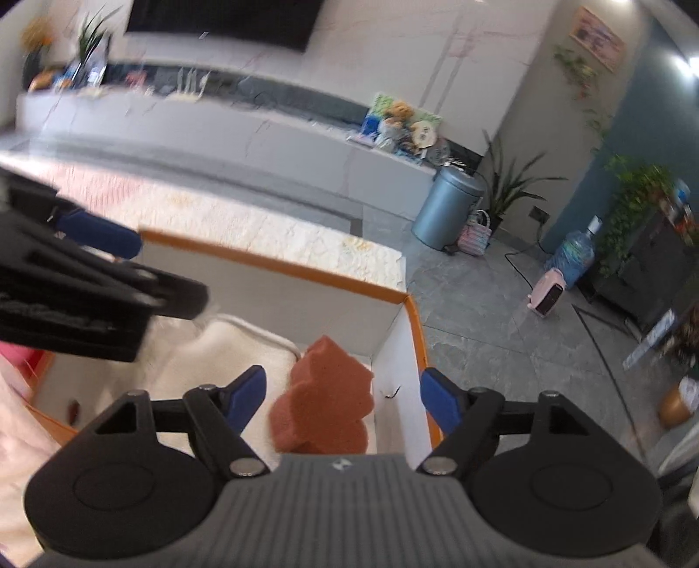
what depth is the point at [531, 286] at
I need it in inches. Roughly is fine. That's 68 inches.
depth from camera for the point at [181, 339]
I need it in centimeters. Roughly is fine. I'd estimate 25 centimeters.
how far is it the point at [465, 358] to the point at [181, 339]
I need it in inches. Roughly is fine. It comes to 41 inches.
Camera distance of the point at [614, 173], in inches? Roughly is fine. That's 61 inches.
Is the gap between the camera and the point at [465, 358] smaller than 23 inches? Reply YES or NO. NO
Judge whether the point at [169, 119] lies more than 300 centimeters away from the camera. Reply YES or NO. NO
